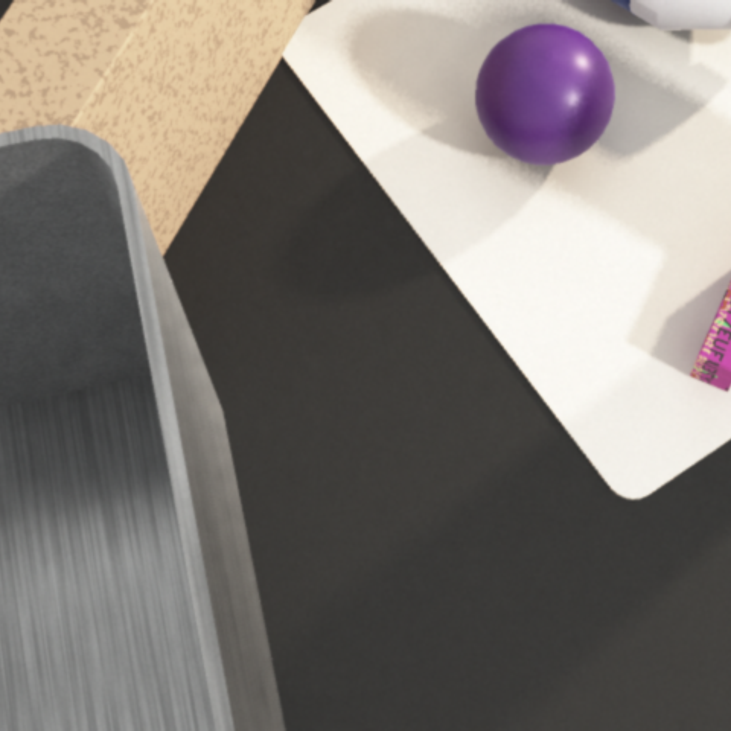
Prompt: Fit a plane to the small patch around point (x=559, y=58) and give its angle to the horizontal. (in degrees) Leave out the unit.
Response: 8

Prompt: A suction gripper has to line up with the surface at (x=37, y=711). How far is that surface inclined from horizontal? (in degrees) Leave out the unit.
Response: 0

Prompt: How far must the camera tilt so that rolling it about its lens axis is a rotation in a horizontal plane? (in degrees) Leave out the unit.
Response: 22

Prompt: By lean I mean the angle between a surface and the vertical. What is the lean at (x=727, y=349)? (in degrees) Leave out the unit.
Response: 90

